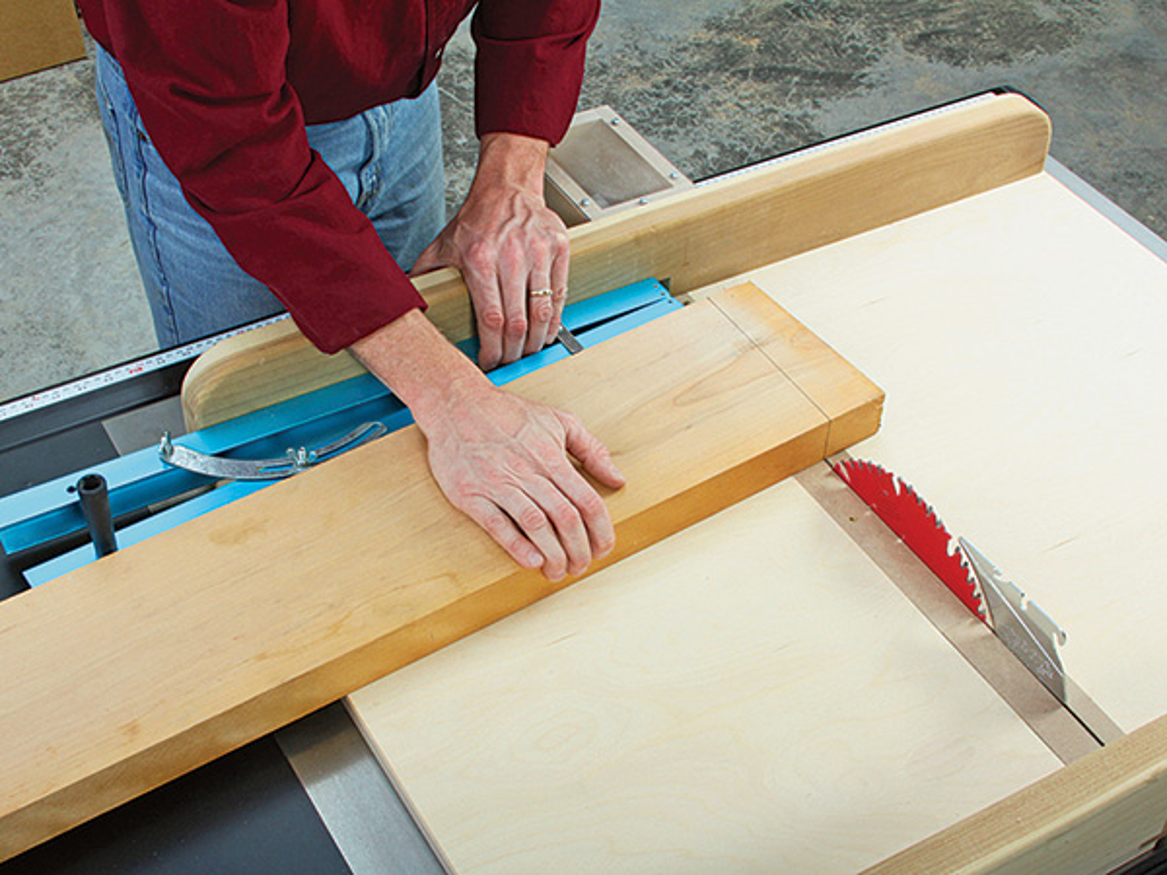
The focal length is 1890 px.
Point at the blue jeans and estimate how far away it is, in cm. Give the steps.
Pixel: (193, 245)
Edges: (131, 238), (438, 168)
Span in the image = √((438 - 131)² + (238 - 168)²) = 315 px
Actual span ≈ 32.0 cm
Depth = focal length · actual span / span in the image = 1890 · 32.0 / 315 = 192.0 cm
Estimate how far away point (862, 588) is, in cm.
157.0
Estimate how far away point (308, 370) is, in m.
1.691
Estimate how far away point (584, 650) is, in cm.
153.4
